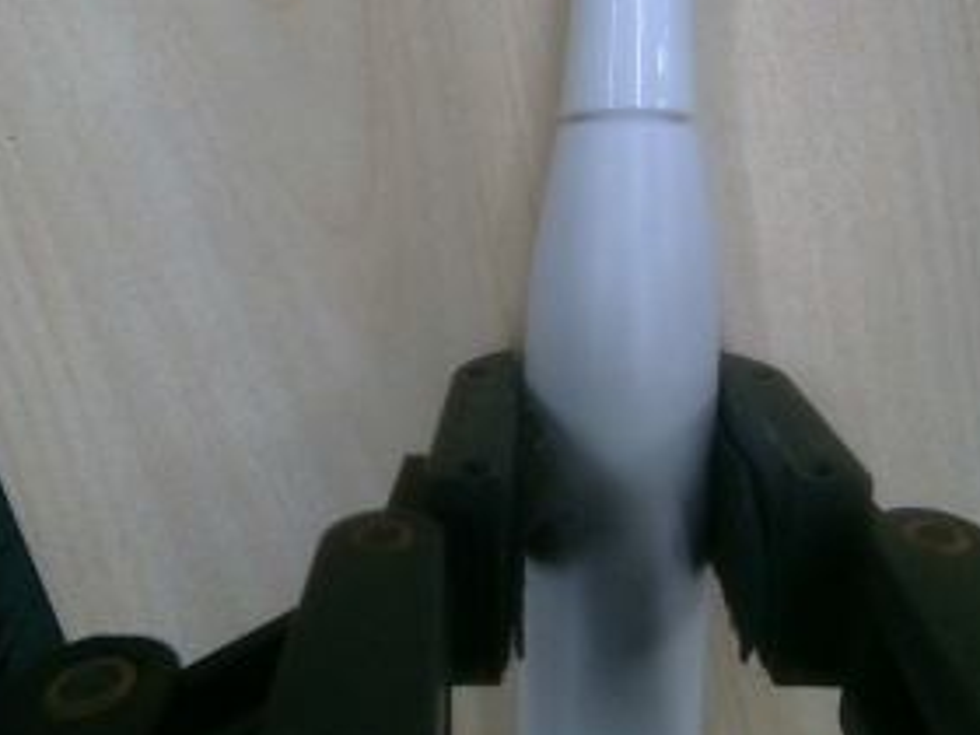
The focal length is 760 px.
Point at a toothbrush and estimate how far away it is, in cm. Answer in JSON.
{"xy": [621, 295], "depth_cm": 8.4}
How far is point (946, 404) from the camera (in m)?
0.128
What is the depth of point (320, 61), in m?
0.117
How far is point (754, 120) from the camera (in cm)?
11.8
